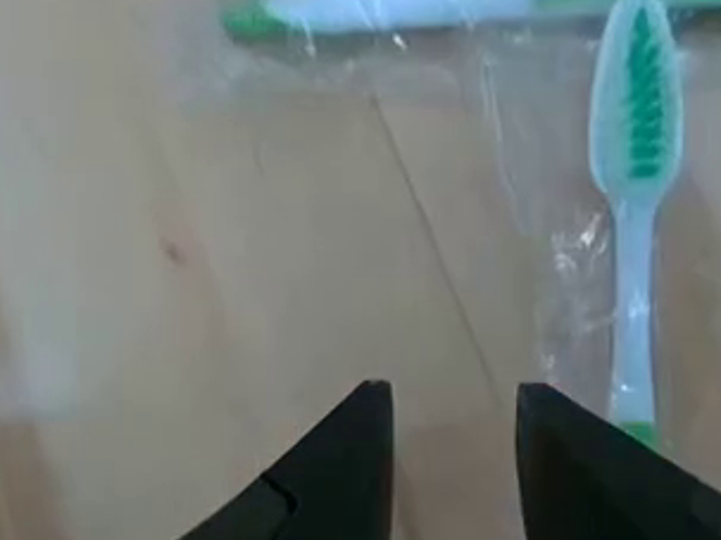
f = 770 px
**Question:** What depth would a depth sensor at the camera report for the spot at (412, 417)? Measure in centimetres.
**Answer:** 13.6

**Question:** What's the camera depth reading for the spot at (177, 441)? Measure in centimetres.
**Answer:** 15.2

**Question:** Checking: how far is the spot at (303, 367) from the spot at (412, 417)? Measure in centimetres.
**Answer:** 2.3

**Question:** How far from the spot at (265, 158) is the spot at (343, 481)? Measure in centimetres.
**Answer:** 8.5

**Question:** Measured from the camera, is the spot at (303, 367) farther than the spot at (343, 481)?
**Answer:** Yes.

